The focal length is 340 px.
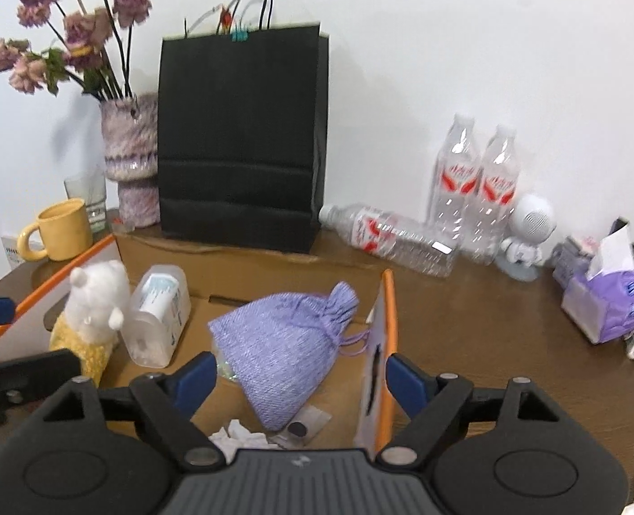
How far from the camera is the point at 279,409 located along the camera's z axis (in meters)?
0.233

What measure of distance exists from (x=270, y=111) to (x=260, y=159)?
69 millimetres

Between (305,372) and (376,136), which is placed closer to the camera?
(305,372)

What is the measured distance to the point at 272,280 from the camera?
347mm

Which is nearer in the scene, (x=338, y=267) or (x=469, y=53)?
(x=338, y=267)

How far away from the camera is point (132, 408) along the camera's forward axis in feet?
0.244

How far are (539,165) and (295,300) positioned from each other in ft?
1.553

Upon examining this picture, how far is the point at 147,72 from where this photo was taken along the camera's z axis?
0.520 meters

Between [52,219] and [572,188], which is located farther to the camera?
[572,188]

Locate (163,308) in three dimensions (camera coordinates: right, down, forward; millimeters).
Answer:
(-133, 43, 266)

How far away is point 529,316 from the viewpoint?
386 millimetres

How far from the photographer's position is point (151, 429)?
6.3 centimetres

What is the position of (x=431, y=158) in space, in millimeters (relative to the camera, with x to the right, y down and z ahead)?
(185, -162, 506)

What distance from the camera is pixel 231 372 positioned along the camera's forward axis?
9.75 inches

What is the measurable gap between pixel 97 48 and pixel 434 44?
0.502 metres

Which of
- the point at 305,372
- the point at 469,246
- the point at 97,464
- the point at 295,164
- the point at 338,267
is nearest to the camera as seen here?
the point at 97,464

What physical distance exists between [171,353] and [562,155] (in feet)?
2.077

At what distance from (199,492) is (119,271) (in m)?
0.229

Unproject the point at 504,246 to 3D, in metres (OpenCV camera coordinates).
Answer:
(0.316, -0.023, 0.500)

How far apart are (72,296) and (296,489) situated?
24.6cm

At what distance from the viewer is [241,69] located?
40.0 centimetres

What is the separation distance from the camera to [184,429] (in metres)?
0.061

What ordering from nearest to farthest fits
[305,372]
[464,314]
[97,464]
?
[97,464], [305,372], [464,314]
